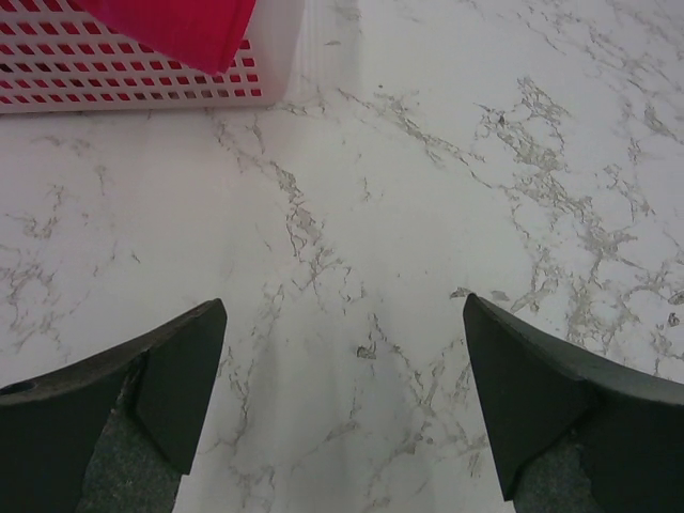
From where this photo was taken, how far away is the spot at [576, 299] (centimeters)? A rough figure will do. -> Roughly 22 centimeters.
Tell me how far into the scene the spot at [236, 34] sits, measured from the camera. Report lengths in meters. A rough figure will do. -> Close to 0.17 meters.
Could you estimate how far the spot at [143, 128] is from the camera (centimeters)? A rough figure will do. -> About 28 centimeters.
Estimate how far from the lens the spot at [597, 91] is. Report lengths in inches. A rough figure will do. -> 12 inches.
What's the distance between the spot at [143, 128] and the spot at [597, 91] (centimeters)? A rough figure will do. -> Close to 33 centimeters.
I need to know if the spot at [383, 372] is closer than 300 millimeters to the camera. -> yes
